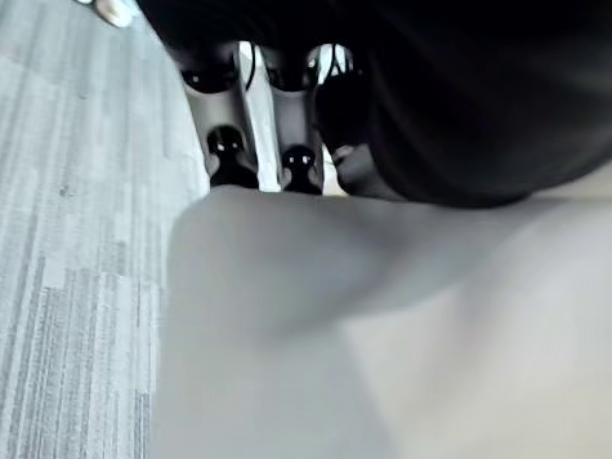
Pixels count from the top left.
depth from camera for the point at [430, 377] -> Approx. 6.8 centimeters.
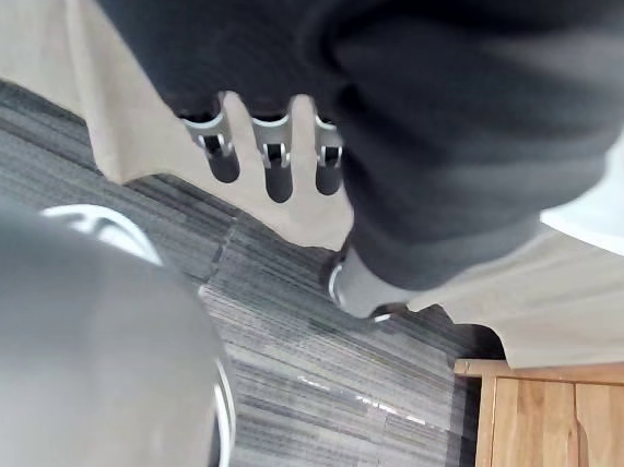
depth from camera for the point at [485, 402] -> Approx. 69.3 centimeters.
